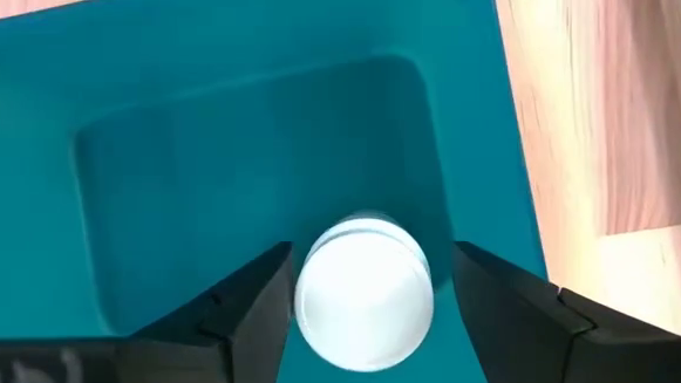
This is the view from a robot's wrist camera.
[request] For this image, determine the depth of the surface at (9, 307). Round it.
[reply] 14 cm
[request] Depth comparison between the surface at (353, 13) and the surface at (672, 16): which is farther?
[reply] the surface at (672, 16)
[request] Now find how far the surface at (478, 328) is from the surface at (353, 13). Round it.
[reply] 11 cm
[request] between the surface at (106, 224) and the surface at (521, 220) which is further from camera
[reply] the surface at (106, 224)
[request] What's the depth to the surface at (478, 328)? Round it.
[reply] 9 cm
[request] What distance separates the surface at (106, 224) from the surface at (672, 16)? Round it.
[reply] 27 cm
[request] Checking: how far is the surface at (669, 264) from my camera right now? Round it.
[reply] 16 cm
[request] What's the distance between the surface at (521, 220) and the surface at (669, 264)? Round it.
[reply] 11 cm
